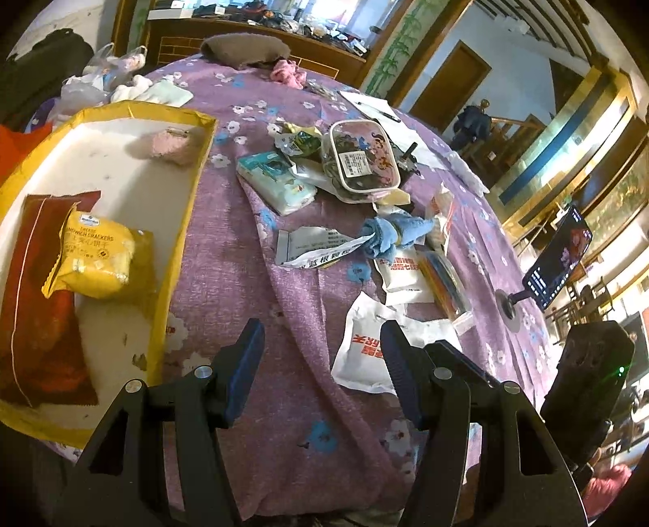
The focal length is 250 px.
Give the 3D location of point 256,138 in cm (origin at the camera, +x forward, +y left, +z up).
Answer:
(27.3, 7.9, 15.6)

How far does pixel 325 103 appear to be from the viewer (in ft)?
1.477

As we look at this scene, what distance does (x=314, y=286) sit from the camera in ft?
0.641

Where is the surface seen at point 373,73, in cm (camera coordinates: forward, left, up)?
(104.6, -28.4, 104.2)

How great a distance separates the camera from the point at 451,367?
11.5 cm

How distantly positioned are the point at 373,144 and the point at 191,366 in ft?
0.872

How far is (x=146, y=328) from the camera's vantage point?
121 mm

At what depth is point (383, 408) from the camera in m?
0.150

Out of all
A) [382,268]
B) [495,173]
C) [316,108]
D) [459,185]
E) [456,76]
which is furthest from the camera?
[456,76]

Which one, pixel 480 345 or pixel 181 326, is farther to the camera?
pixel 480 345

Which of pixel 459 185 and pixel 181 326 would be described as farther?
pixel 459 185

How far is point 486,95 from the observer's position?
3.053 meters

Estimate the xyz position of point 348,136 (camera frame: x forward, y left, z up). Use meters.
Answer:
(0.244, -0.030, 0.139)

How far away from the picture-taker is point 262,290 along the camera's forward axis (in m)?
0.180

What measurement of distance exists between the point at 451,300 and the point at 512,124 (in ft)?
11.940

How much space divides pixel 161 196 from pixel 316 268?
15.0 cm

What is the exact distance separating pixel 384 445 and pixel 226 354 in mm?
125

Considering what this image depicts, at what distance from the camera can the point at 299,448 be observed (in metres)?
0.119

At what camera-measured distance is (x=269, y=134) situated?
28.8 centimetres

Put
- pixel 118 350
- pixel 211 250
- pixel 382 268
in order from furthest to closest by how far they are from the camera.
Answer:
pixel 382 268, pixel 211 250, pixel 118 350

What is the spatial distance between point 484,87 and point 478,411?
17.809 feet

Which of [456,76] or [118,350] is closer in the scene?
[118,350]

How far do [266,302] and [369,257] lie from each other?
102 mm
